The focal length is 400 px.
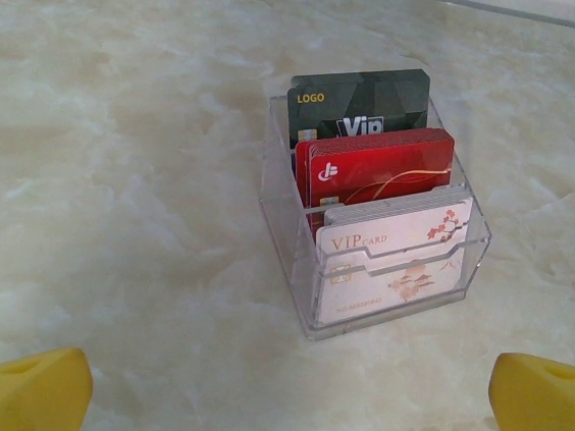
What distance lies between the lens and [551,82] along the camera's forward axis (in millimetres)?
397

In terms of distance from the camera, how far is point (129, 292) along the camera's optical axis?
0.209 meters

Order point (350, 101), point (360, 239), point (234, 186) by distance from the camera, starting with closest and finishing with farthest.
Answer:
point (360, 239), point (350, 101), point (234, 186)

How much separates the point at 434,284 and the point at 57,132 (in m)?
0.252

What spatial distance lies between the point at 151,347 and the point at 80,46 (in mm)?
240

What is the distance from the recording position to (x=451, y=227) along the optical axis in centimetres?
21.7

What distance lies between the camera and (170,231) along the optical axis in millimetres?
233

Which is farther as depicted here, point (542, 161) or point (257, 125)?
point (542, 161)

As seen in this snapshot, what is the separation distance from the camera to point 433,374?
8.44 inches

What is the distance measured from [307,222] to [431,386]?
0.112 meters

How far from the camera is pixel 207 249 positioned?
0.231 m

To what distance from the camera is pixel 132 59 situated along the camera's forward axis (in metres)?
0.307

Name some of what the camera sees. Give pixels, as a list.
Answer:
- clear box (283,231)

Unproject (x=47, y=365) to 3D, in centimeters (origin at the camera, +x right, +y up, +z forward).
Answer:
(-4.9, -3.0, 8.0)

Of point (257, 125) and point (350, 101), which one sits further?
point (257, 125)

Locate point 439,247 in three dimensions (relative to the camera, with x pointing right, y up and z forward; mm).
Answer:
(84, -17, 220)

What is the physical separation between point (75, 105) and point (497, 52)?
1.289 feet

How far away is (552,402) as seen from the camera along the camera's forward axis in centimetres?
7.3
